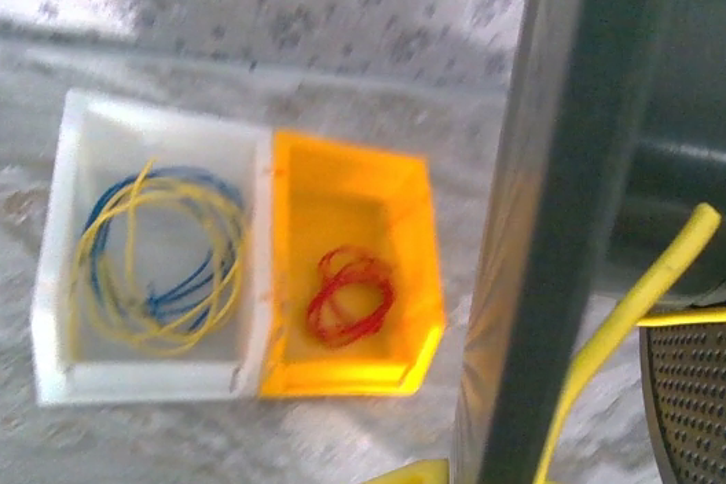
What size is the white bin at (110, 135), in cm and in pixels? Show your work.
Real span ≈ 18.4 cm
Edge pixels: (137, 400), (182, 113)
Span in the image = √((182 − 137)² + (400 − 113)²) = 291 px
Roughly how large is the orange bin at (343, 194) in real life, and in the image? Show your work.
Real span ≈ 18.3 cm
Edge pixels: (350, 393), (364, 147)
Span in the image = √((364 − 350)² + (393 − 147)²) = 246 px
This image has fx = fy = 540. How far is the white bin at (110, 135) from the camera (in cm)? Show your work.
Distance from the camera = focal length × real span ÷ span in the image = 540 × 18.4 ÷ 291 = 34.1 cm
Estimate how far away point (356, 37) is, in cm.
49.9
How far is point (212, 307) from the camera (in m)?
0.362
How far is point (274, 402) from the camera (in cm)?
39.6
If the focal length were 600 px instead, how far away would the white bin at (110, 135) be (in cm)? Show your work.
Distance from the camera = focal length × real span ÷ span in the image = 600 × 18.4 ÷ 291 = 37.9 cm
